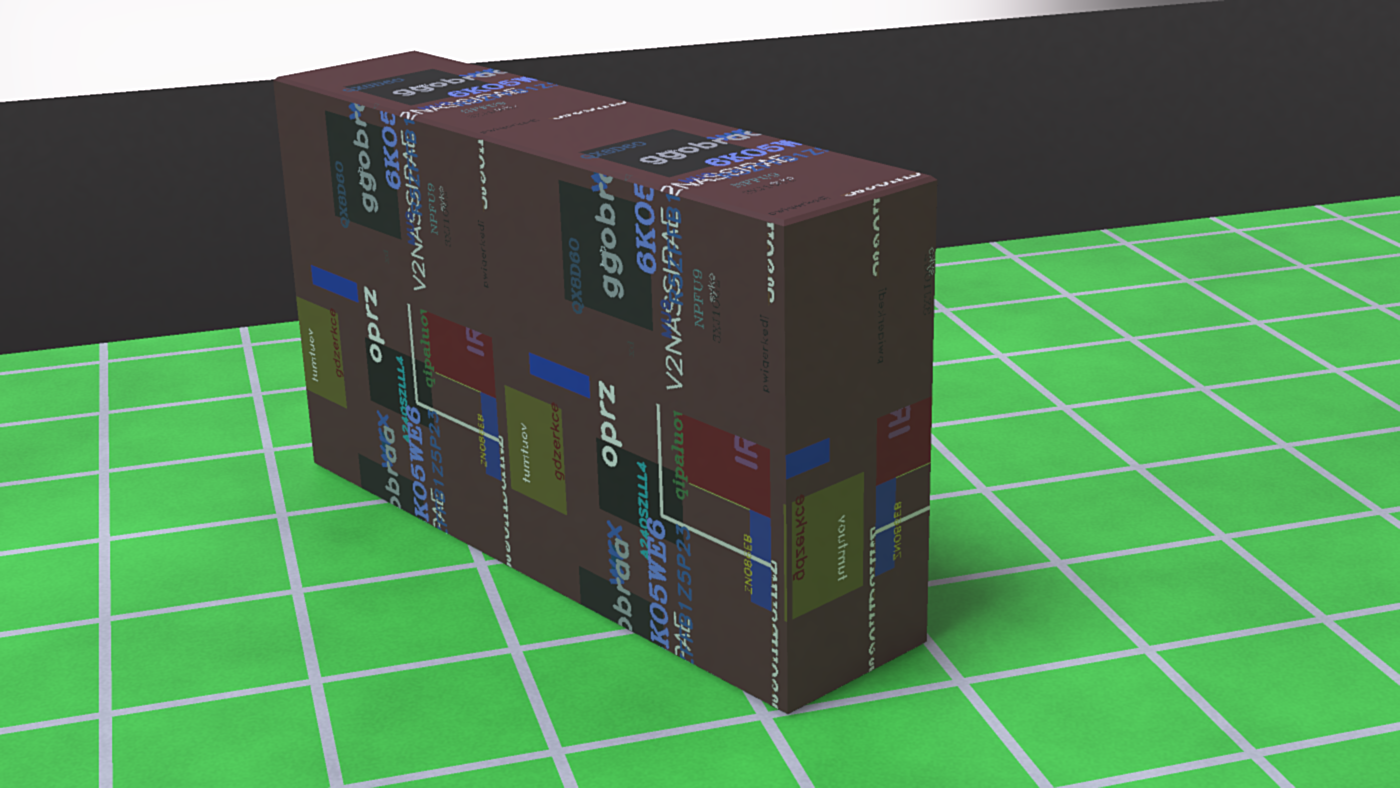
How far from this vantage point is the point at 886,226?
34.8 centimetres

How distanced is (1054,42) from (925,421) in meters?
4.577

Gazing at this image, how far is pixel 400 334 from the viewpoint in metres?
0.433

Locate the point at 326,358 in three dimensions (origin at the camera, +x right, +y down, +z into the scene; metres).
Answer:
(-0.088, -0.008, 0.461)

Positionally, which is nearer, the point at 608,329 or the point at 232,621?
the point at 608,329

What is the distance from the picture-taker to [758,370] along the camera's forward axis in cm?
34.5

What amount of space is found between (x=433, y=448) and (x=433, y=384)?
0.053 feet

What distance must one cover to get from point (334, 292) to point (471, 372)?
53mm

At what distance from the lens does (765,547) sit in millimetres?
357

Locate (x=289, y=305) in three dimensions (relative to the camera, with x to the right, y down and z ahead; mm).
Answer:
(-651, -140, 3089)

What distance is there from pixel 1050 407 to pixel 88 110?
4173 mm

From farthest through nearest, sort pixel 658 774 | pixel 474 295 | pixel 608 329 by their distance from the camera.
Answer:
pixel 474 295
pixel 608 329
pixel 658 774

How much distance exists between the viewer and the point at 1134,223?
3388mm

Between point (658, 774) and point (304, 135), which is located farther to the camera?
point (304, 135)

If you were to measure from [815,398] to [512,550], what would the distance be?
10.2cm

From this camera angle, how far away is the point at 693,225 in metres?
0.348

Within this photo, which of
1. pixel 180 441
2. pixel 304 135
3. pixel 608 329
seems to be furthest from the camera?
pixel 180 441

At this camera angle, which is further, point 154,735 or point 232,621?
point 232,621

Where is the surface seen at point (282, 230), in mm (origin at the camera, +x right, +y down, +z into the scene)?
(-744, -291, 3469)

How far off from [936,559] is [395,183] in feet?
0.468

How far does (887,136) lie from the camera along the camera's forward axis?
156.74 inches

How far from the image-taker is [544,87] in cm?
42.7

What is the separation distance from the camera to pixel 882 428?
0.363 metres
